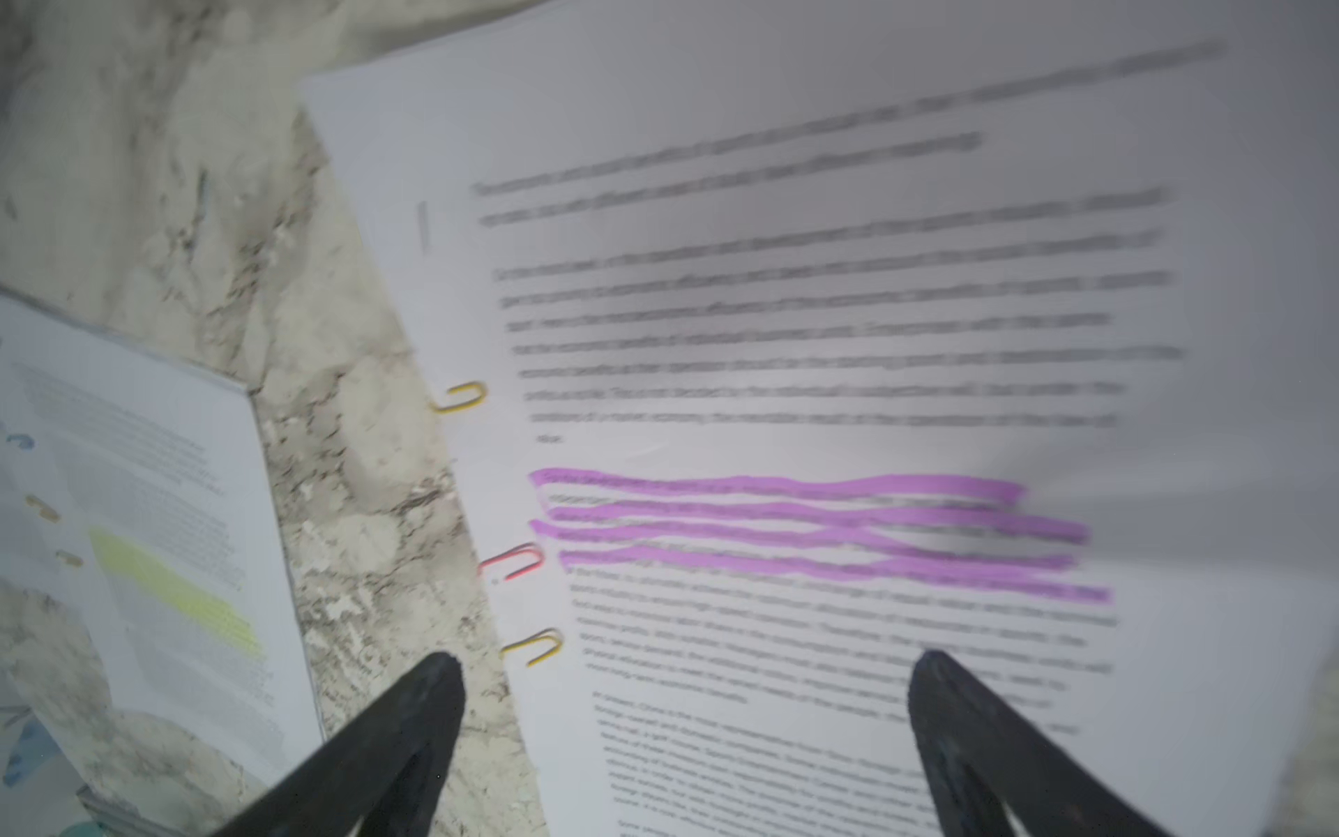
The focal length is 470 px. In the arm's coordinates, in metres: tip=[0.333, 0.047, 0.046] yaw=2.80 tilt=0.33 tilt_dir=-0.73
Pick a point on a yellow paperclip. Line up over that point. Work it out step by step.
Yellow paperclip: at (551, 635)
Going straight down, the gripper lands at: (721, 558)
Gap right in the picture: about -0.061 m
Gap up in the picture: about -0.046 m
Picture right, in the arm's axes = (cos(yaw), sin(yaw)) = (cos(2.80), sin(2.80)) = (-0.942, 0.335)
Picture up, in the arm's axes = (-sin(yaw), cos(yaw)) = (-0.335, -0.942)
Move = gap right * picture right + gap up * picture up = -0.061 * (-0.942, 0.335) + (-0.046) * (-0.335, -0.942) = (0.073, 0.023) m
New position = tip + move = (0.333, 0.047) + (0.073, 0.023) = (0.406, 0.070) m
Length of the move = sqrt(0.073^2 + 0.023^2) = 0.077 m
Lined up before the move (within 0.02 m)? 0.077 >= 0.02, so no
